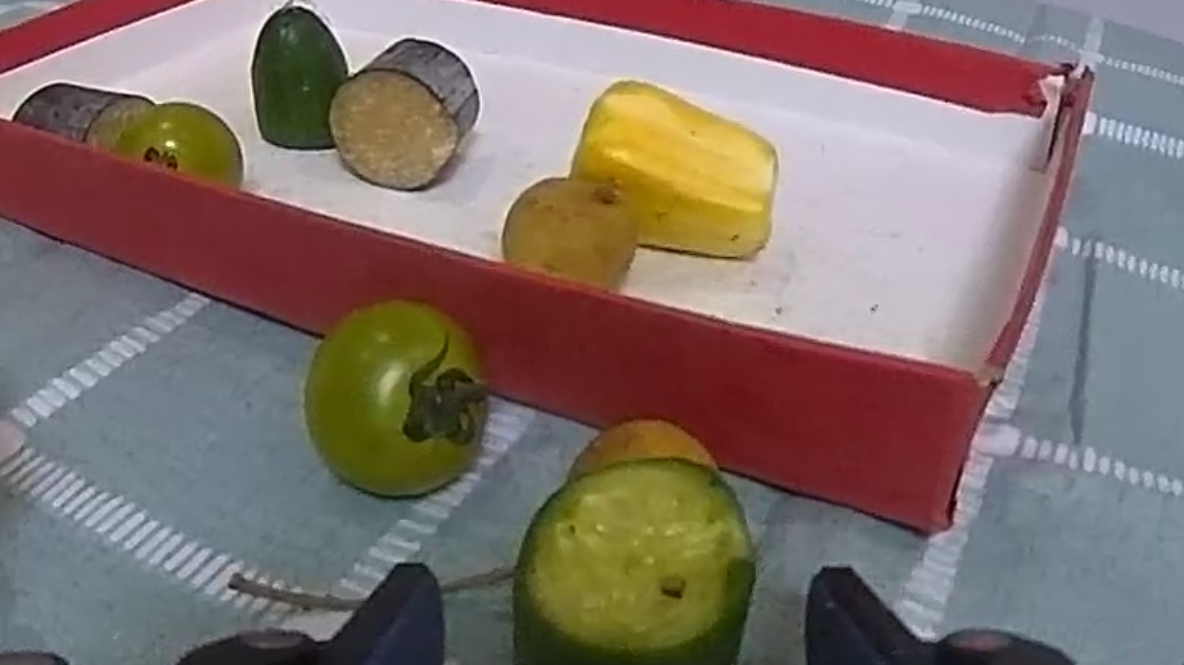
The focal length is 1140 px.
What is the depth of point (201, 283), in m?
0.255
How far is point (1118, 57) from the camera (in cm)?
47.7
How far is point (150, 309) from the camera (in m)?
0.258
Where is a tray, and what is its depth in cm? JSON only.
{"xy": [831, 367], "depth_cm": 19.0}
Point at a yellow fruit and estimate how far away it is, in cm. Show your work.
Position in the image: (696, 173)
Opposite edges: (581, 132), (772, 222)
Size in the image = sqrt((772 - 581)**2 + (222 - 132)**2) = 211 px
Actual size ~ 5.0 cm
Depth = focal length * actual size / size in the image = 1140 * 5.0 / 211 = 27.0 cm
